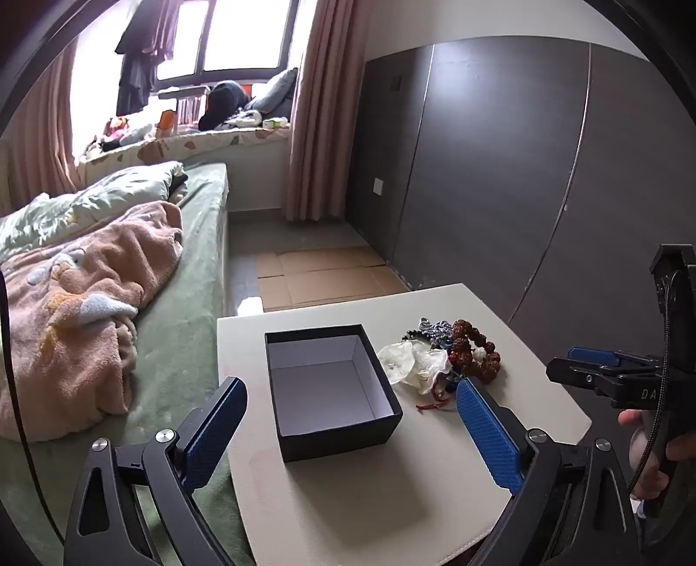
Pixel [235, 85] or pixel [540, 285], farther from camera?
pixel [235, 85]
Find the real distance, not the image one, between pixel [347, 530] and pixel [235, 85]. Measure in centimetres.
226.4 centimetres
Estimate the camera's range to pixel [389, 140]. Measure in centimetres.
119.8 centimetres
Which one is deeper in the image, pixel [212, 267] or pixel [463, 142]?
pixel [463, 142]
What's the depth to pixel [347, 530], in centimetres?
16.1 centimetres
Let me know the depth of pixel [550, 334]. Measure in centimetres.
60.1 centimetres
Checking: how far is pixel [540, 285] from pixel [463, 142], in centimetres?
56.5 centimetres
